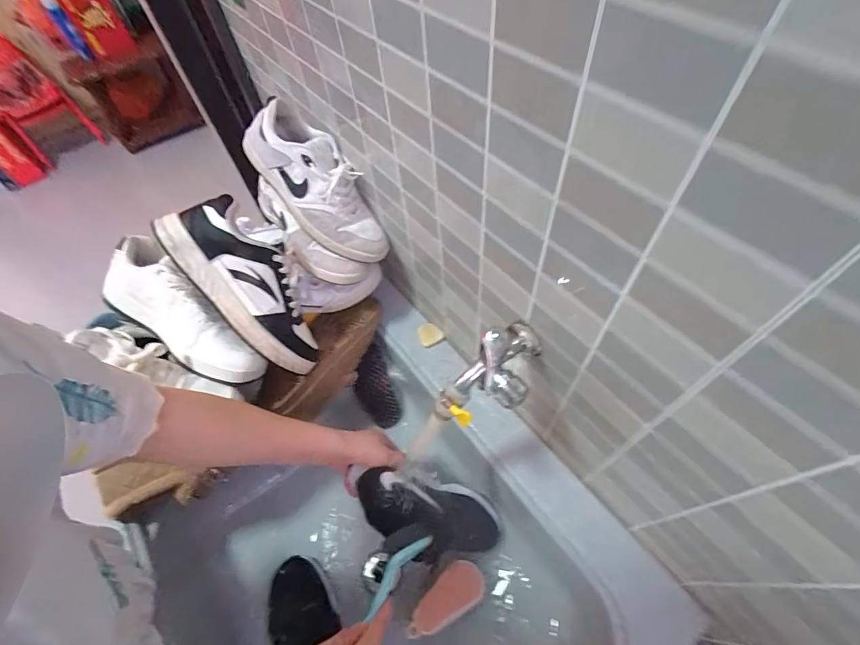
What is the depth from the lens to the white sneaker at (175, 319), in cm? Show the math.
Edges: (118, 243), (249, 383)
True span across the view ≈ 27.4 cm
Span in the image = √((249 - 118)² + (383 - 243)²) = 192 px
Focal length ≈ 400 px
Depth = focal length × true span / span in the image = 400 × 27.4 / 192 = 57.1 cm
